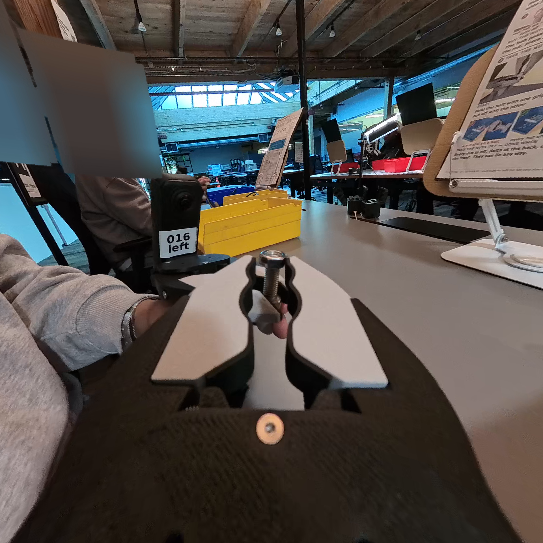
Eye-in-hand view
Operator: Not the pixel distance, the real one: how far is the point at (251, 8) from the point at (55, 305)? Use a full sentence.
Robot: A string stretched from the point at (251, 8) to the point at (55, 305) would measure 5792 millimeters.
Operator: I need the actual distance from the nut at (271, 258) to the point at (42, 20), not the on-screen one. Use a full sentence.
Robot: The segment joining the nut at (271, 258) and the point at (42, 20) has a length of 2203 millimeters.
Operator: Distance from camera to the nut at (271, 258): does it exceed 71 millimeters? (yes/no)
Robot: yes
